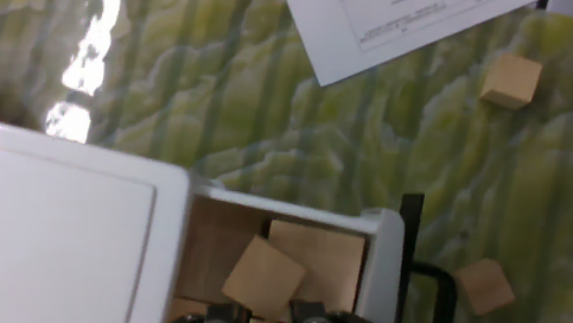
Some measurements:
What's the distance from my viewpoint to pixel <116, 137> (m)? 0.438
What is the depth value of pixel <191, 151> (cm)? 43.4
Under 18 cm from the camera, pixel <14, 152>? No.
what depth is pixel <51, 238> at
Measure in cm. 22.8
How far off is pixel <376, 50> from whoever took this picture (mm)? 434
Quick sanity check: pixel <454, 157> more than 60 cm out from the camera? No.
